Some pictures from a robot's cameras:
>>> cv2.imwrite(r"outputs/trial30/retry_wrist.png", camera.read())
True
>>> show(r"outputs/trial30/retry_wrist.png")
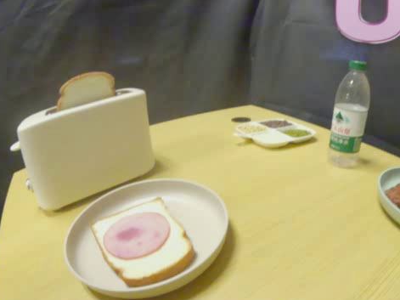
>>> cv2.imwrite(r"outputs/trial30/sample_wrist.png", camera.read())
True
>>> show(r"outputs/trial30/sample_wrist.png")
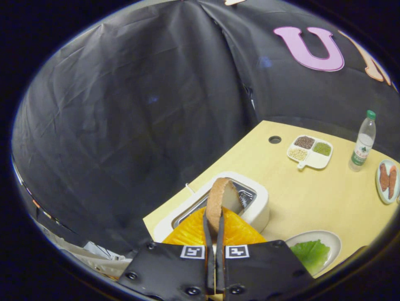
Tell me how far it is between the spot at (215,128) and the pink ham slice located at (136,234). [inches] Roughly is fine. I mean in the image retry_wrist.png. 19
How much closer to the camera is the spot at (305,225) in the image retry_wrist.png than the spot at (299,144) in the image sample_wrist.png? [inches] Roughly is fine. 3
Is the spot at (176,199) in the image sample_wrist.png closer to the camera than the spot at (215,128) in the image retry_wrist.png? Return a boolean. true
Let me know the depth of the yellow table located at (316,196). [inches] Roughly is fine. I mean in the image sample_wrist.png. 10
